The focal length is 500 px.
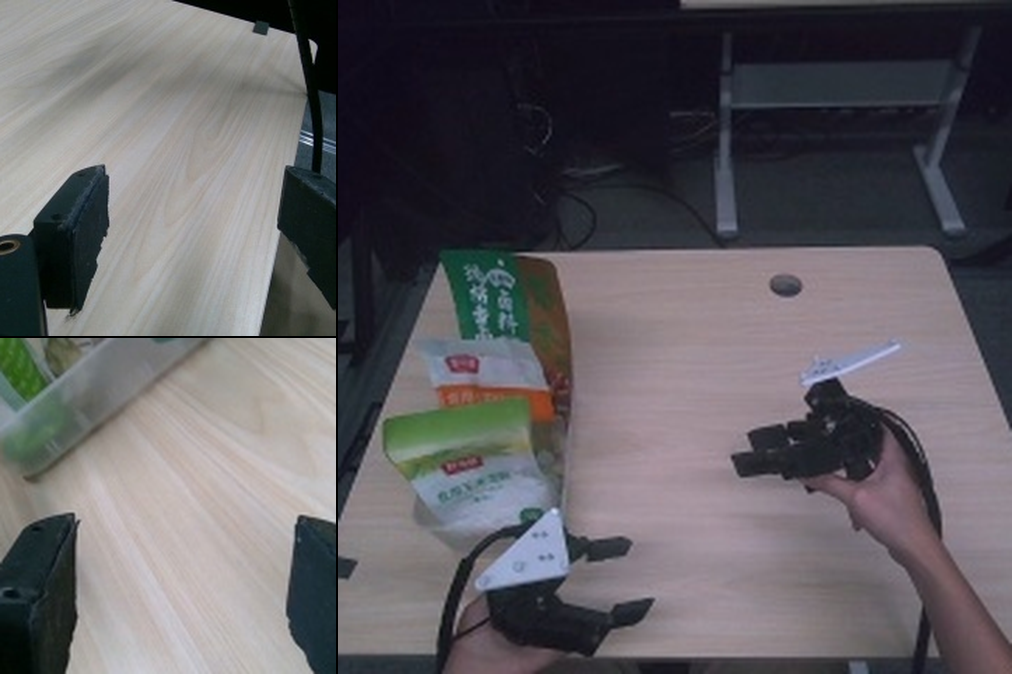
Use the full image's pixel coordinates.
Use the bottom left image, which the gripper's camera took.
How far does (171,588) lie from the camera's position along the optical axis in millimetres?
234

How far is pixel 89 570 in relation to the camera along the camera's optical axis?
0.853ft

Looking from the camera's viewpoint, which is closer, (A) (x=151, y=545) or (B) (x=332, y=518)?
(B) (x=332, y=518)

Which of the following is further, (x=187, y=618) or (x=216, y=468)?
(x=216, y=468)

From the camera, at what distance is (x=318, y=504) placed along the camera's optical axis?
0.747ft

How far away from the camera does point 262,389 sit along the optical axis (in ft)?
0.927

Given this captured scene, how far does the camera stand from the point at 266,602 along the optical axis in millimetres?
212

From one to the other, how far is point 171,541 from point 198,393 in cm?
10.3

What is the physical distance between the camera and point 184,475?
270mm

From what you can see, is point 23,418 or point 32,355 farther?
point 32,355

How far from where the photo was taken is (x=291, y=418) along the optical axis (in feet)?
0.860

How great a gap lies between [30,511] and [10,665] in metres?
0.245

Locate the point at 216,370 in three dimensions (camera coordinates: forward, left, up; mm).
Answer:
(308, -30, 83)

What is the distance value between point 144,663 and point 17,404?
0.531ft

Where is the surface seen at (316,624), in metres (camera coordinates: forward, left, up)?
(0.092, -0.027, -0.022)

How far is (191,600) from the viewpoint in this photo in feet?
0.743

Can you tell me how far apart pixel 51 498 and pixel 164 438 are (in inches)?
3.13

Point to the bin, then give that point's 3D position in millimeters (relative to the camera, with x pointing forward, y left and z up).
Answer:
(144, 350), at (298, 15, 93)
